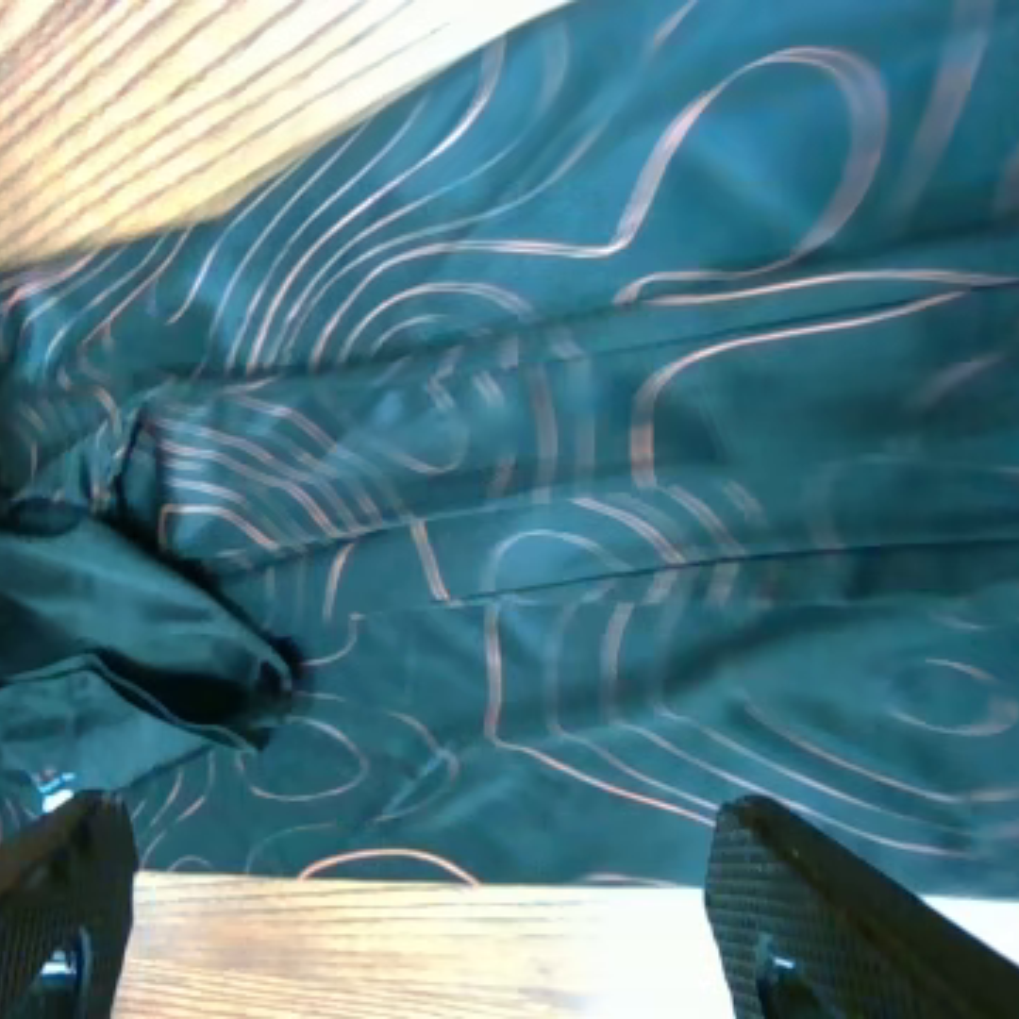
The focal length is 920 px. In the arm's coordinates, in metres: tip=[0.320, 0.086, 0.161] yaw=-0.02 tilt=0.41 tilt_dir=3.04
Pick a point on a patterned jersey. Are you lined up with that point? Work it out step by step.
Patterned jersey: pixel (796, 425)
Where the gripper would land: (675, 424)
Gap right in the image ≈ 0.028 m
Gap up in the image ≈ 0.004 m
Image right, in the arm's axes = (cos(yaw), sin(yaw)) = (cos(-0.02), sin(-0.02)) = (1.000, -0.020)
Image up, in the arm's axes = (-sin(yaw), cos(yaw)) = (0.020, 1.000)
Move = gap right × image right + gap up × image up = 0.028 × (1.000, -0.020) + 0.004 × (0.020, 1.000) = (0.028, 0.003) m
New position = tip + move = (0.320, 0.086) + (0.028, 0.003) = (0.348, 0.089) m
Length of the move = √(0.028² + 0.003²) = 0.028 m
Lined up (within 0.02 m)? 0.028 ≥ 0.02, so no
